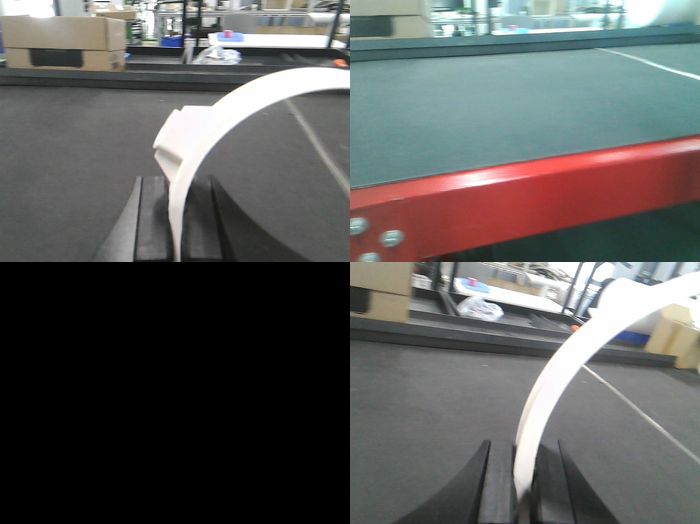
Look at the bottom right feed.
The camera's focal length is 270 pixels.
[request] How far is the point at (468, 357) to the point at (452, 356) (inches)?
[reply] 2.5in
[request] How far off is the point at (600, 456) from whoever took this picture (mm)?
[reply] 696mm
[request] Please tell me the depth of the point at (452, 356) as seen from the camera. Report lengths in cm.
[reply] 97.7cm
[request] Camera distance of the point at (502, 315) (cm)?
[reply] 191.1cm
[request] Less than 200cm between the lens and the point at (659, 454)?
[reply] yes
